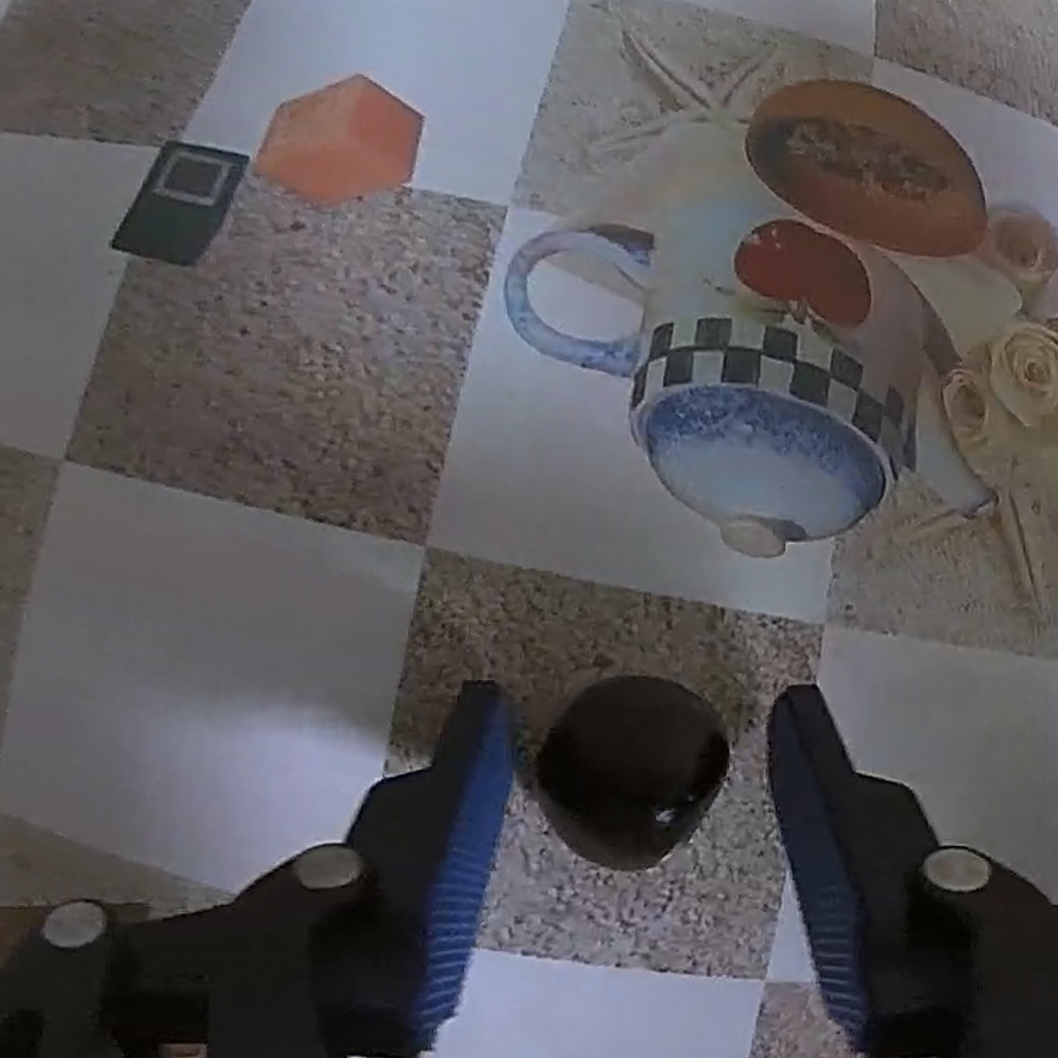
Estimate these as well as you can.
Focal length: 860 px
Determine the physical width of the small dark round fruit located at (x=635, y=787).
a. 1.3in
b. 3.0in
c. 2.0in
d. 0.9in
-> d.
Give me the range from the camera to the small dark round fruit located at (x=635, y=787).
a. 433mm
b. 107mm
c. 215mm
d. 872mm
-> b.
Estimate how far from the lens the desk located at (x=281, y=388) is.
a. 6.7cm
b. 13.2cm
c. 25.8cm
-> b.
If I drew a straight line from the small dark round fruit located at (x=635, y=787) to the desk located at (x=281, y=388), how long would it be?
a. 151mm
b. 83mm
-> b.
